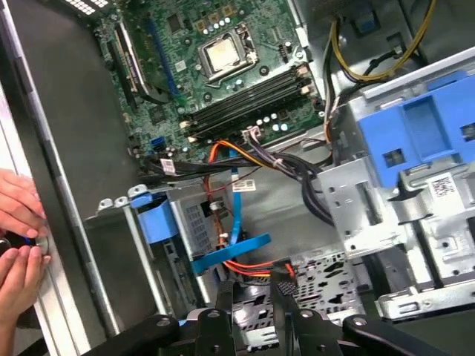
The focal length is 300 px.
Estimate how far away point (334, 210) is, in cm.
19.5
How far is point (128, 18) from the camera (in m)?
0.32
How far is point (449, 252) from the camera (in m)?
0.18
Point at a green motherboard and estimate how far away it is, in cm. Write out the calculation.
Position in the image: (206, 70)
Endpoints: (116, 91), (299, 44)
Span in pixels = √((299 − 116)² + (91 − 44)²) = 189 px
True span ≈ 24.6 cm
Distance = focal length × true span ÷ span in pixels = 300 × 24.6 ÷ 189 = 39.0 cm
